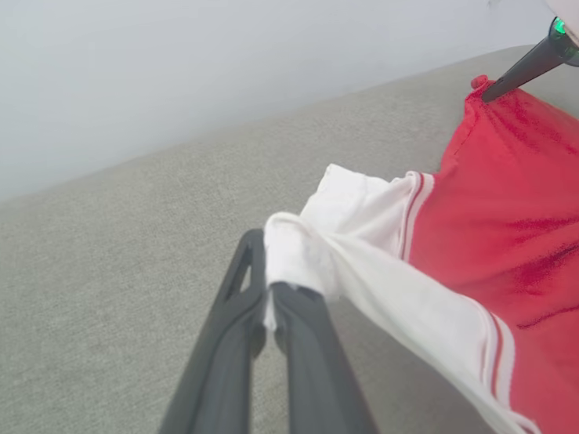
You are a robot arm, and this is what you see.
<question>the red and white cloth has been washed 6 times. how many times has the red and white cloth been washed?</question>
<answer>the red and white cloth has been washed 6 times.</answer>
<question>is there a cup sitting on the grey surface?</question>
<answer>no, there's no cup on the grey surface.</answer>
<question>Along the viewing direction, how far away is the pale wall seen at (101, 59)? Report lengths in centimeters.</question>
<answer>52cm from the camera.</answer>
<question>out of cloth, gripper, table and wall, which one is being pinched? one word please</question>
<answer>cloth</answer>
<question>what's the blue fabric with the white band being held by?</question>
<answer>it's red, not blue, and dark grippers hold it</answer>
